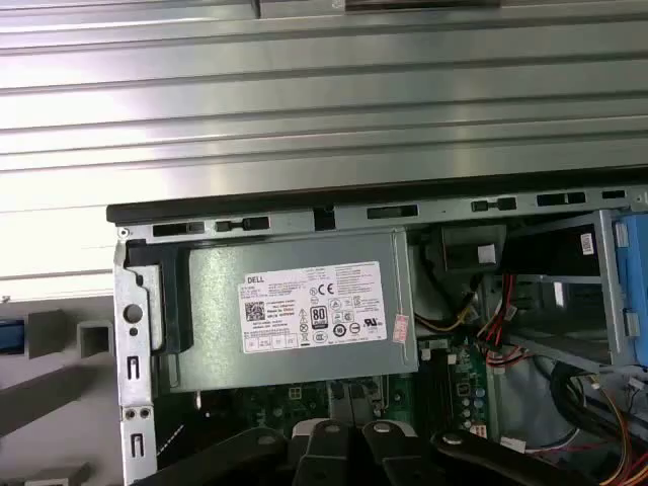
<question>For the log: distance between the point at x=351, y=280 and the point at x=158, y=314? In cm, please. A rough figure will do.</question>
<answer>Best guess: 10 centimeters.</answer>
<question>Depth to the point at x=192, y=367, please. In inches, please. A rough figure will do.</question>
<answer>8 inches or so.</answer>
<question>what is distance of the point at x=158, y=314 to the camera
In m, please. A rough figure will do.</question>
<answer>0.20 meters from the camera.</answer>
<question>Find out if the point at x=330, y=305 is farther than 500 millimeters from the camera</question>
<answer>nope</answer>
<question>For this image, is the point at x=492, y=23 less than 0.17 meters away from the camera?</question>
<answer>nope</answer>
